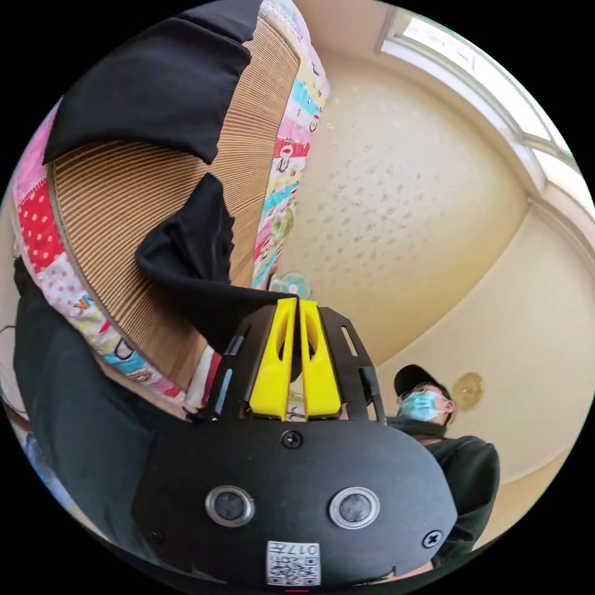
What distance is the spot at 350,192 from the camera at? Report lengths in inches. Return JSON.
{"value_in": 49.4}

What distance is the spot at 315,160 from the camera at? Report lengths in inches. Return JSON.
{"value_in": 44.2}

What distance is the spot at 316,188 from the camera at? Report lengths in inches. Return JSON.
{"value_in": 51.0}

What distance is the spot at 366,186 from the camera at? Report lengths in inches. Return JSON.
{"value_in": 46.6}

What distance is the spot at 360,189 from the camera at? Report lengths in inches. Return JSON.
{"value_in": 47.8}

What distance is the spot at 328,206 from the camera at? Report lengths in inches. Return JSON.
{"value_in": 54.7}

